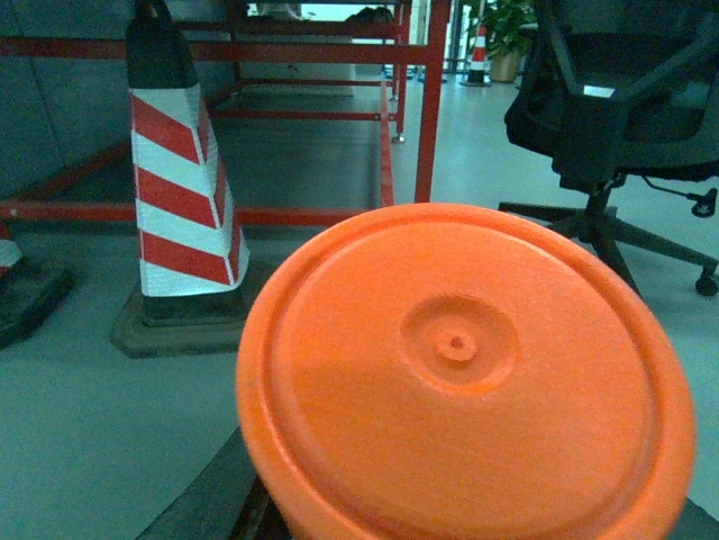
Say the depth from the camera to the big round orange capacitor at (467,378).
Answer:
2.5 inches
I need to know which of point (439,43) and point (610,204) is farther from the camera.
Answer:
point (610,204)
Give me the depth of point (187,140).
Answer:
33.4 inches
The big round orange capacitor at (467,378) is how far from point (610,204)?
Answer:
76.7 inches
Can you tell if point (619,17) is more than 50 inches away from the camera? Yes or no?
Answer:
no
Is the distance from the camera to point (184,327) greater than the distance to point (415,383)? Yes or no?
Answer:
yes
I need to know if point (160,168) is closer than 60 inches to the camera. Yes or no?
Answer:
yes
